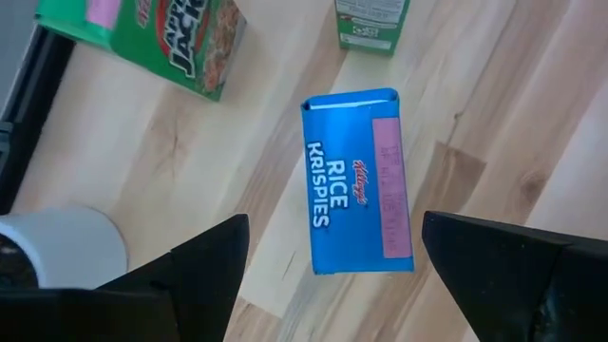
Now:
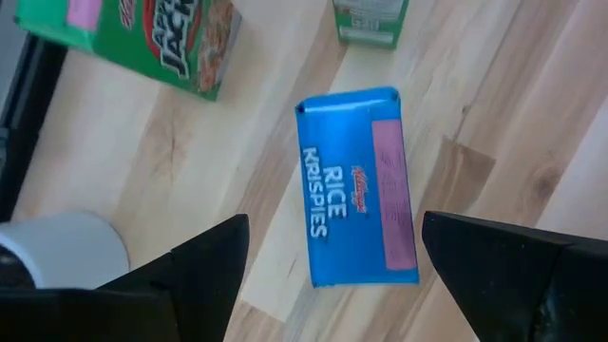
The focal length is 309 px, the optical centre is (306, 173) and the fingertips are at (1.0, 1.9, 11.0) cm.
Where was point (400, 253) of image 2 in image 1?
[397, 242]
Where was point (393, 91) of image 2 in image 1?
[393, 92]
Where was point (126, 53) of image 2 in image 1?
[140, 51]
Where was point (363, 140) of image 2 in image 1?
[364, 136]
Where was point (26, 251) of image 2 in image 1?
[27, 241]
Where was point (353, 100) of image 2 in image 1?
[356, 99]
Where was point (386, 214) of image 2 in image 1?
[384, 205]
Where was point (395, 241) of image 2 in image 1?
[392, 231]
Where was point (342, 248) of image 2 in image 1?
[342, 237]
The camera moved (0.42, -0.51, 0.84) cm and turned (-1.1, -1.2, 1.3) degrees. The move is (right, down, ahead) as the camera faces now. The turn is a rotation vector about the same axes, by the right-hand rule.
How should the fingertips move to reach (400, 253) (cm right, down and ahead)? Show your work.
Same point in image 1: (397, 242)
Lens distortion: small
Corrected for the turn = (397, 242) rotated by (1.1, 1.2, -1.3) degrees = (405, 234)
Parallax in y = 234 - 253 = -19 px
Pixels from centre = 234 - 173 = 61 px
Depth = (focal length · move down - pixels from centre · move ahead) / parallax = (309 · (-0.51) - 61 · 0.84) / (-19) = (-157.59 - 51.24) / (-19) = -208.83 / (-19) = 11.0 cm
Right of the camera = (x - centre x) · depth / focal length = (400 - 306) · 11.0 / 309 = 3.3 cm
Down from the camera = (y - centre y) · depth / focal length = (253 - 173) · 11.0 / 309 = 2.8 cm
From the fingertips = (right, down, depth) - fingertips = (3.3, 2.8, 11.0) - (1.0, 1.9, 11.0) = (2.3, 0.9, 0.0) cm
Between the fingers? maybe
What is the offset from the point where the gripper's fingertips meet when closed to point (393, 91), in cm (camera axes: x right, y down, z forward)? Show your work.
Same point in image 1: (393, 92)
Lens distortion: small
Corrected for the turn = (393, 92) rotated by (1.1, 1.2, -1.3) degrees = (399, 83)
Parallax in y = 83 - 91 = -8 px, too small to triangulate
Depth by eye ≈ 10.9 cm
Right of the camera = (x - centre x) · depth / focal length = (393 - 306) · 10.9 / 309 = 3.1 cm
Down from the camera = (y - centre y) · depth / focal length = (91 - 173) · 10.9 / 309 = -2.9 cm
From the fingertips = (right, down, depth) - fingertips = (3.1, -2.9, 10.9) - (1.0, 1.9, 11.0) = (2.1, -4.8, -0.1) cm
Between the fingers? no
